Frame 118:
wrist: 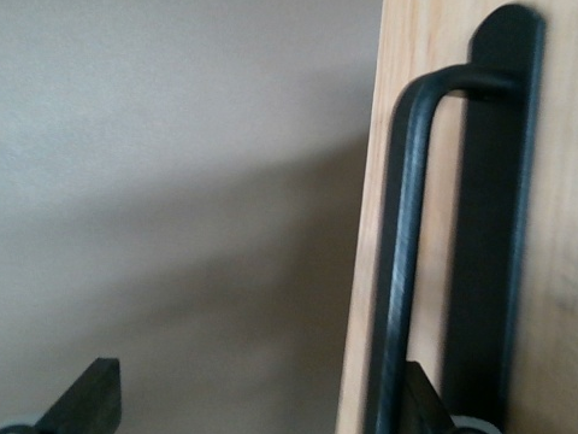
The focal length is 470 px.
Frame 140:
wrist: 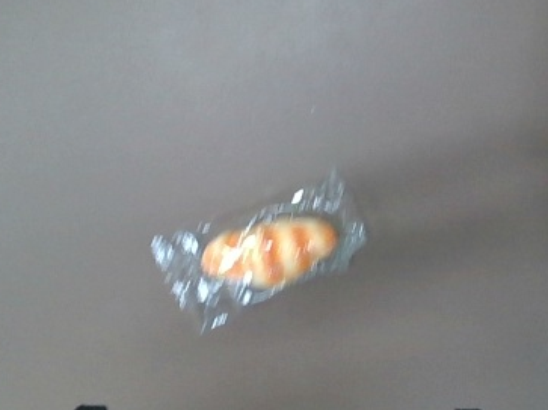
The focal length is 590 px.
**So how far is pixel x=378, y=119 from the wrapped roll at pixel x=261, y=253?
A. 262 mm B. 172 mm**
B

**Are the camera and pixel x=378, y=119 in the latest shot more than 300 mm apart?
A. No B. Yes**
B

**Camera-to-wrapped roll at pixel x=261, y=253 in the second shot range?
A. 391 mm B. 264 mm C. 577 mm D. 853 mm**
C

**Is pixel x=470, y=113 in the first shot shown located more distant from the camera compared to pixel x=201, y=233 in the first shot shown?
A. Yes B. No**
B

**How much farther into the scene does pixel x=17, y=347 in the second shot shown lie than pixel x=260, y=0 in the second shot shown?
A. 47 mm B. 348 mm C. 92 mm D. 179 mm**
C

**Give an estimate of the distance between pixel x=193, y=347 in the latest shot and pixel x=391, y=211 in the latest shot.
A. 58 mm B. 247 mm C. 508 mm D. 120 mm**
B

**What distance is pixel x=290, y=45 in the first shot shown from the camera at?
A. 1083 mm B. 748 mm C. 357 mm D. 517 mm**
C

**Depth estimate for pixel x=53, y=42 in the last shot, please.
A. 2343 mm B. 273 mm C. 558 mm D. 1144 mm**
C

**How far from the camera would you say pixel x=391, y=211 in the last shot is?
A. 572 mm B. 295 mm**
A

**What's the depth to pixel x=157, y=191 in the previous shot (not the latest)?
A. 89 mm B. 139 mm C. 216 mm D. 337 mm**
D

